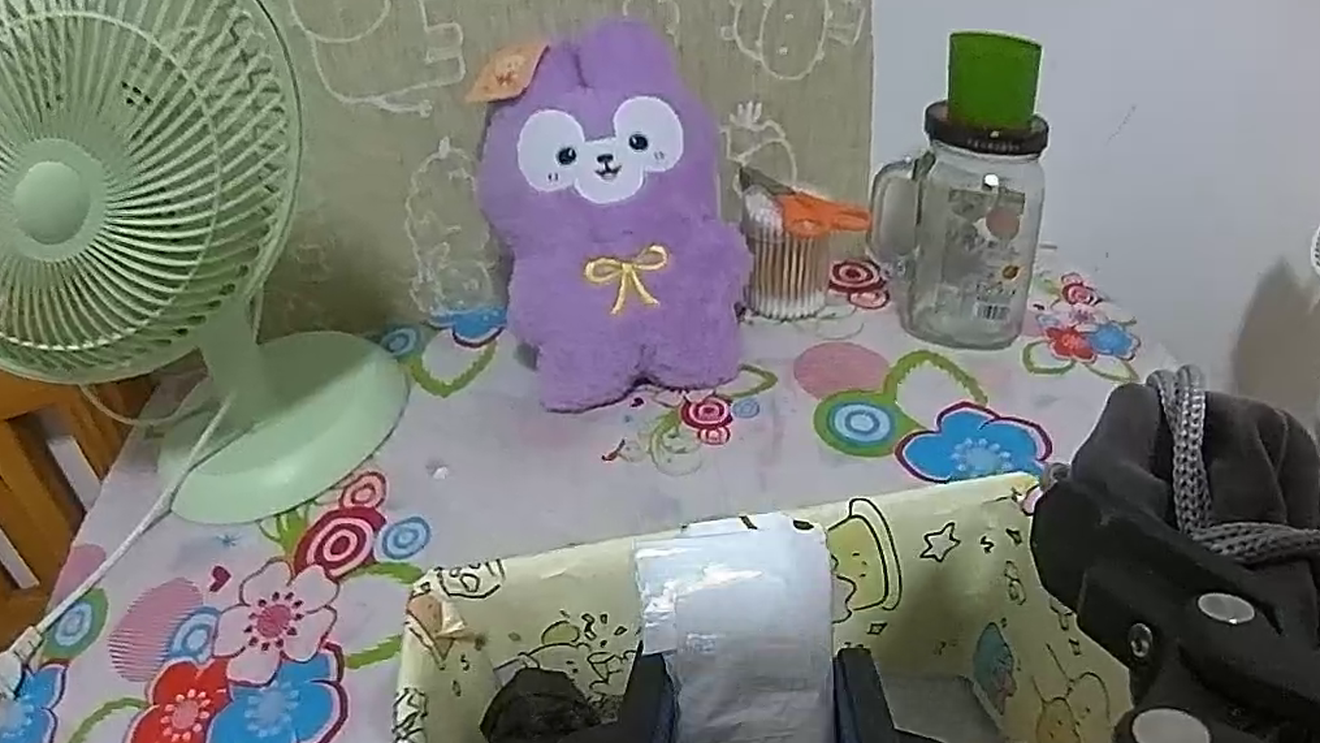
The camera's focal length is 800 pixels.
<question>Would cropping away the right half of this picture keep the green desk fan in view?</question>
<answer>yes</answer>
<question>Which would more easily pass through a narrow gap, the green lid or the purple plush toy?</question>
<answer>the green lid</answer>
<question>Pick the item nearer the photo's left edge: the green desk fan or the green lid?</question>
<answer>the green desk fan</answer>
<question>Using a depth slice that isolates whichever of the green desk fan and the green lid is nearer, would the slice exclude the green lid?</question>
<answer>yes</answer>
<question>Which side of the green lid, left or right in the image, would need padding to protect it from a sideways knock against the purple plush toy?</question>
<answer>left</answer>
<question>Lit by the same flash from equal distance, which of the green lid or the purple plush toy would block more of the light?</question>
<answer>the purple plush toy</answer>
